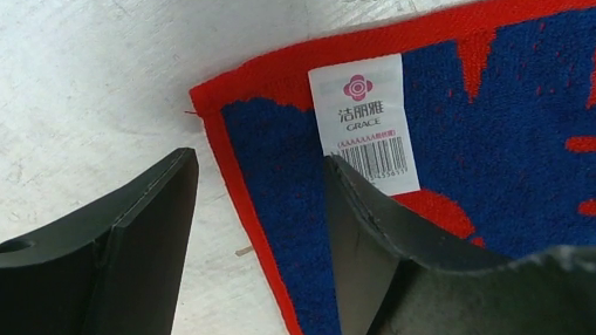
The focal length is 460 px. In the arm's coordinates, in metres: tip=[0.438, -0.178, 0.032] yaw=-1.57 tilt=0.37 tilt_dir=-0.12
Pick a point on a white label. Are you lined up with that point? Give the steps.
White label: at (358, 95)
Going straight down, the gripper lands at: (258, 137)
Gap right in the image ≈ 0.034 m
Gap up in the image ≈ 0.016 m
Image right, in the arm's axes = (cos(yaw), sin(yaw)) = (cos(-1.57), sin(-1.57)) = (0.001, -1.000)
Image up, in the arm's axes = (-sin(yaw), cos(yaw)) = (1.000, 0.001)
Move = gap right × image right + gap up × image up = 0.034 × (0.001, -1.000) + 0.016 × (1.000, 0.001) = (0.016, -0.034) m
Goal = tip + move = (0.438, -0.178) + (0.016, -0.034) = (0.454, -0.212) m
Distance to move = √(0.016² + (-0.034)²) = 0.038 m
Lined up (within 0.02 m)? 0.038 ≥ 0.02, so no
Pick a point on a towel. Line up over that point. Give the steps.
Towel: at (527, 83)
Going straight down, the gripper lands at: (258, 137)
Gap right in the image ≈ 0.091 m
Gap up in the image ≈ 0.020 m
Image right, in the arm's axes = (cos(yaw), sin(yaw)) = (cos(-1.57), sin(-1.57)) = (0.001, -1.000)
Image up, in the arm's axes = (-sin(yaw), cos(yaw)) = (1.000, 0.001)
Move = gap right × image right + gap up × image up = 0.091 × (0.001, -1.000) + 0.020 × (1.000, 0.001) = (0.020, -0.091) m
Goal = tip + move = (0.438, -0.178) + (0.020, -0.091) = (0.458, -0.269) m
Distance to move = √(0.020² + (-0.091)²) = 0.093 m
Lined up already (within 0.02 m)? 0.093 ≥ 0.02, so no
